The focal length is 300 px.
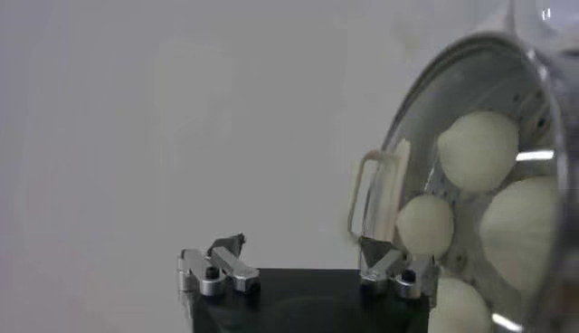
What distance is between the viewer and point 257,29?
0.613m

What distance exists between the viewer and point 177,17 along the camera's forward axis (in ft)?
1.997

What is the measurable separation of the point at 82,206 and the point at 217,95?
1.126 ft

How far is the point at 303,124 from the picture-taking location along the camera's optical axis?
599 millimetres

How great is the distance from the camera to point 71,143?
0.588 m

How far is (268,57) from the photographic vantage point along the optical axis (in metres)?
0.608

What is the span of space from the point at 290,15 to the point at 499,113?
0.481 metres

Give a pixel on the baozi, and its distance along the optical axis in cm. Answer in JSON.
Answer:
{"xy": [479, 148], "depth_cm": 26.2}

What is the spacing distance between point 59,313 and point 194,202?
0.331 metres

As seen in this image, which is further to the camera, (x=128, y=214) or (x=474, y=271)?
(x=128, y=214)

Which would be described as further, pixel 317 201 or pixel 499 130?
pixel 317 201

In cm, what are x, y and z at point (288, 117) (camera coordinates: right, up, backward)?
(-0.6, 10.1, -60.0)

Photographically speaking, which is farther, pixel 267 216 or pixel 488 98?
pixel 267 216

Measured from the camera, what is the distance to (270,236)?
59.1cm

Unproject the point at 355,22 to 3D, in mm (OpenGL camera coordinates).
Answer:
(134, 305, -621)

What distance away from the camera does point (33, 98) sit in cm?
59.0

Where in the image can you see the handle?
(380, 194)

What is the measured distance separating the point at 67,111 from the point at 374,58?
0.632m

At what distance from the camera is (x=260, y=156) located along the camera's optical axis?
595mm
